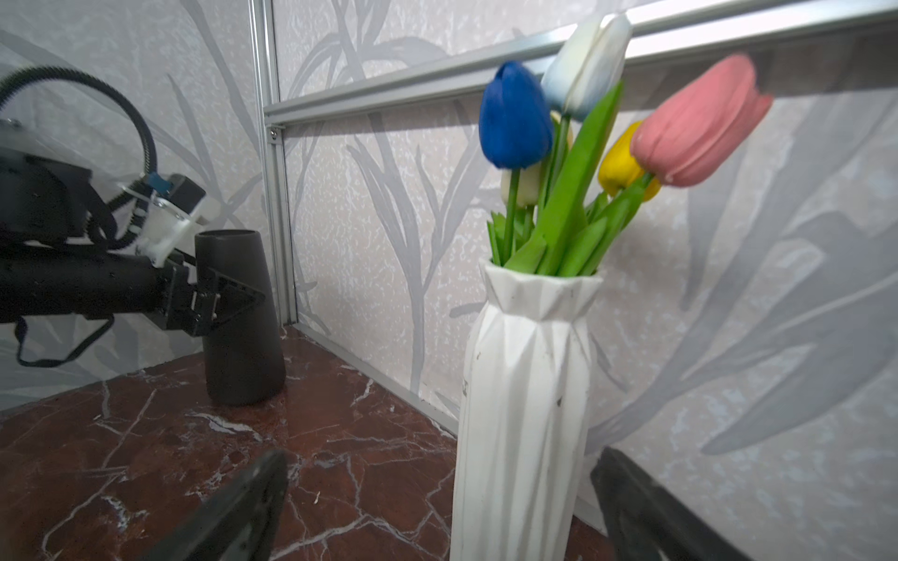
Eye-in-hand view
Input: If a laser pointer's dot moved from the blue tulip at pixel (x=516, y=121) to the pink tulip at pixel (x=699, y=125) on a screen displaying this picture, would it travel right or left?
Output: right
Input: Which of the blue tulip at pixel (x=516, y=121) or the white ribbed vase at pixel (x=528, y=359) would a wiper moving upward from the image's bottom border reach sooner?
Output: the white ribbed vase
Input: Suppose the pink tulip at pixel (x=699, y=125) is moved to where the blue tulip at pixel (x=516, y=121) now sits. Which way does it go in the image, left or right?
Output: left
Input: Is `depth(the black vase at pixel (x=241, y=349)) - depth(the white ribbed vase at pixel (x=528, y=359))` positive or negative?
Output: positive
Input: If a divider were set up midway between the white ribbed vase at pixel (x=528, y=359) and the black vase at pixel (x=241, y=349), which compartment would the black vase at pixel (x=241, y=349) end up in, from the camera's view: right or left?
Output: left
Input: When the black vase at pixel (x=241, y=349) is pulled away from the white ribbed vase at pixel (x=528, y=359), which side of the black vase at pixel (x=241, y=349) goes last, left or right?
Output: right
